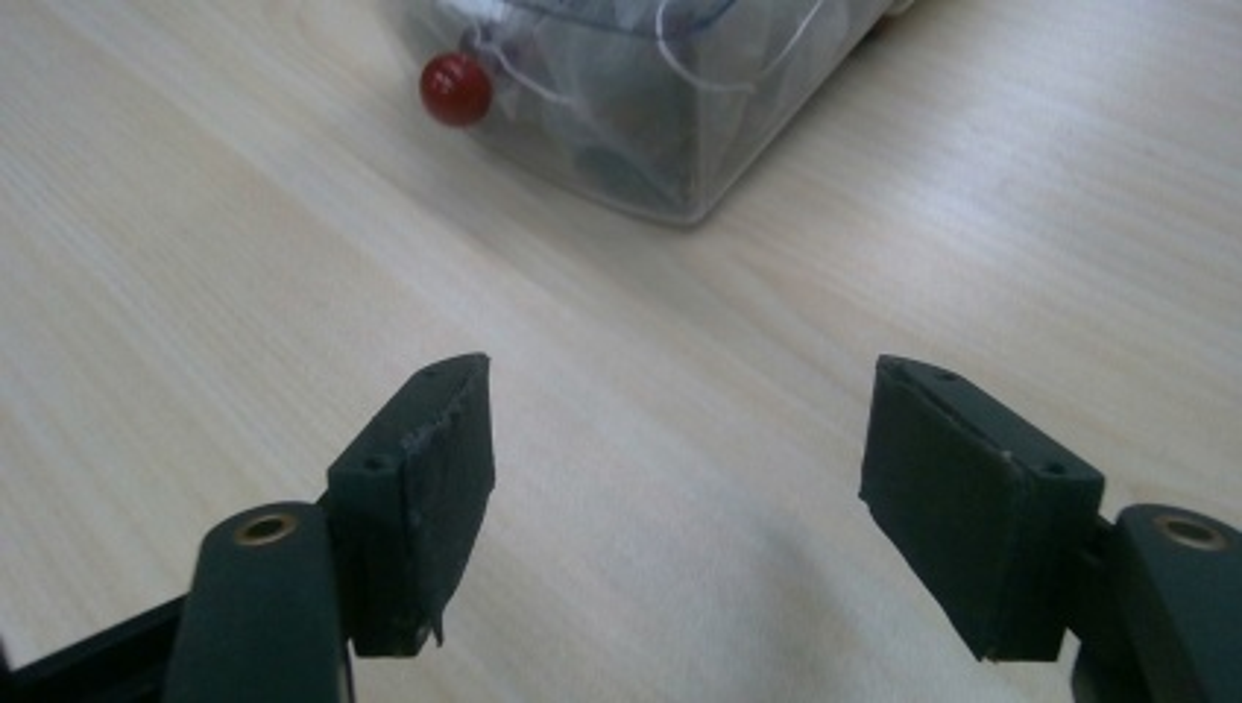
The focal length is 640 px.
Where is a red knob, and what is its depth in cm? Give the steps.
Location: (455, 89)
Endpoints: (455, 54), (455, 127)
Span in pixels = 127 - 54 = 73 px
Physical span ≈ 1.7 cm
Depth = focal length × physical span / span in pixels = 640 × 1.7 / 73 = 14.9 cm
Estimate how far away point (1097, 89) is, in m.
0.208
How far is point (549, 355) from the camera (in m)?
0.152
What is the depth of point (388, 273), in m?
0.166
